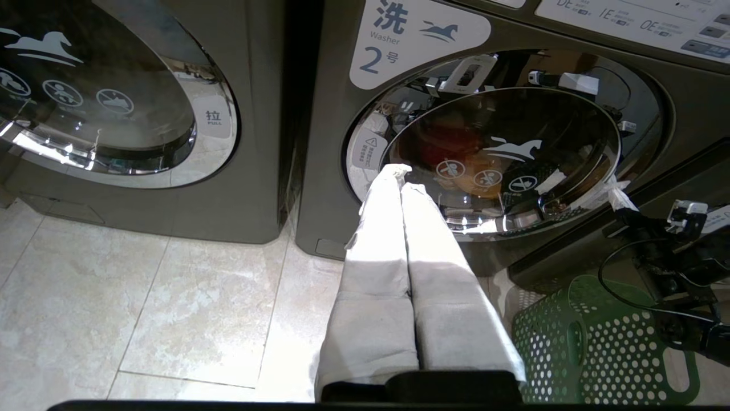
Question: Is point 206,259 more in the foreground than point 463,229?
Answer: No

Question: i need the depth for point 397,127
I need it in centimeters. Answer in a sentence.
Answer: In camera coordinates, point 397,127 has a depth of 61.8 centimetres.

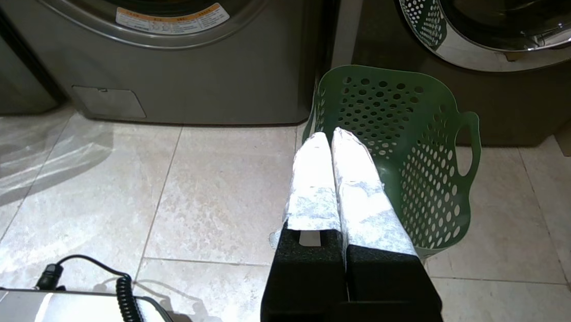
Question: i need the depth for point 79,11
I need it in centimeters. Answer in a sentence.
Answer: In camera coordinates, point 79,11 has a depth of 71.8 centimetres.

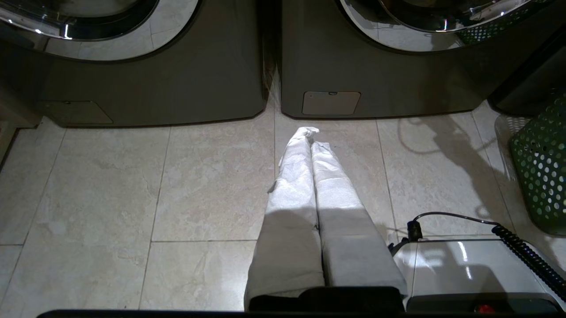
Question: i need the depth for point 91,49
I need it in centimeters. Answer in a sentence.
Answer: In camera coordinates, point 91,49 has a depth of 65.2 centimetres.

